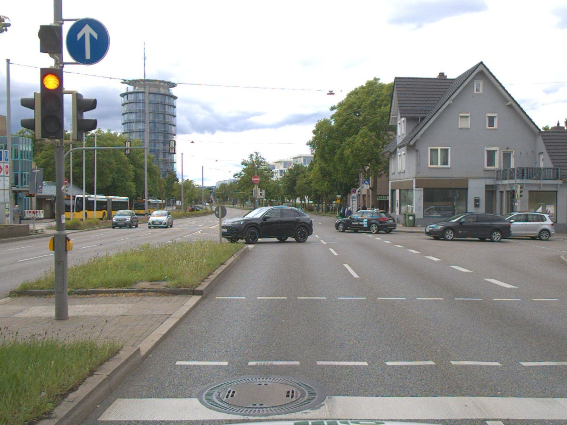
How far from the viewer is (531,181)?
38981mm

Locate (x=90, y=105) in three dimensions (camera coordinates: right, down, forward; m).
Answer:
(-2.54, -1.35, 7.63)

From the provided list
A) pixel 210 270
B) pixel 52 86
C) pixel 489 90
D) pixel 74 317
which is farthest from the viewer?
pixel 489 90

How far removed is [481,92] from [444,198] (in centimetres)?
1030

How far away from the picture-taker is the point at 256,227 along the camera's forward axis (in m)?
24.8

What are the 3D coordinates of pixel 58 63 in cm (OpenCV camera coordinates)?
(-292, -185, 756)

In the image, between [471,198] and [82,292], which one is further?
[471,198]

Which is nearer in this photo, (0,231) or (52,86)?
(52,86)

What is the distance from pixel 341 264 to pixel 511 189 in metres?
24.7

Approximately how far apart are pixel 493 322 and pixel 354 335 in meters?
2.27

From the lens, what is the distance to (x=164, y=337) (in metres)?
6.75

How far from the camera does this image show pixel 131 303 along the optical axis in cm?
906

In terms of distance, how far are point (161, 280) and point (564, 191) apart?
3605 centimetres

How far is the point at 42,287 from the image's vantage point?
9958 mm

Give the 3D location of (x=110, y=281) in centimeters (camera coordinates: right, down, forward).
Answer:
(-304, 115, 1021)

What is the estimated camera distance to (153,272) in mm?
11392

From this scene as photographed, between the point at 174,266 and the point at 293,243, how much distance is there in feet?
44.0

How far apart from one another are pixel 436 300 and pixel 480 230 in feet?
71.3

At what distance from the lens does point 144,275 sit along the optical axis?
36.6ft

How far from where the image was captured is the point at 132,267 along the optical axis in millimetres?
11889

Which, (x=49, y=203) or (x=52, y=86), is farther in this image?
(x=49, y=203)

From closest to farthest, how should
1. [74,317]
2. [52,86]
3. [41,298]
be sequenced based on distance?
1. [52,86]
2. [74,317]
3. [41,298]

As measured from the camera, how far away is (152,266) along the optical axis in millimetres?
12150
